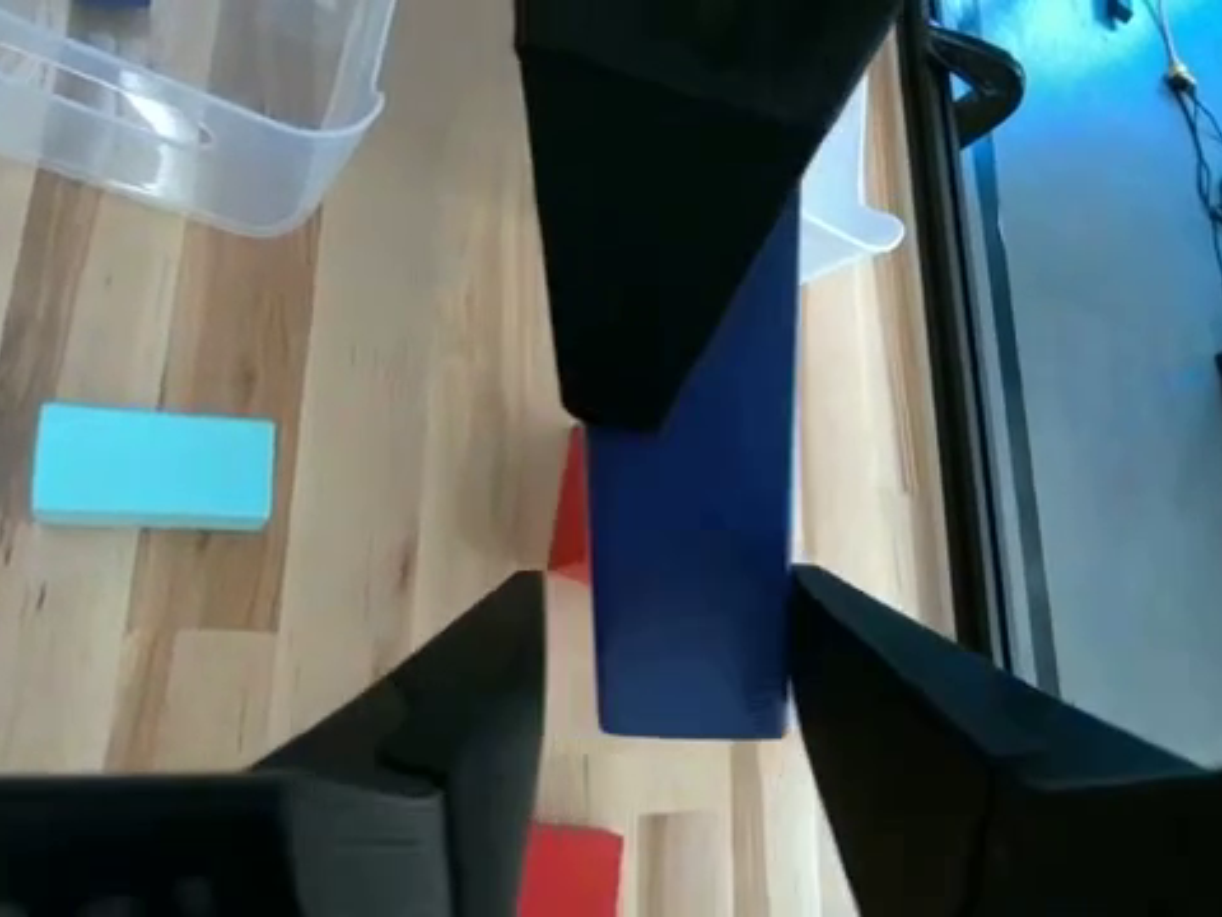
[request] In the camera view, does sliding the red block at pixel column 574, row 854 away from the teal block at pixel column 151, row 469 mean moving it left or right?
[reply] right
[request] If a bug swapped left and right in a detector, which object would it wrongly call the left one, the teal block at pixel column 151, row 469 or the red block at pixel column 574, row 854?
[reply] the red block
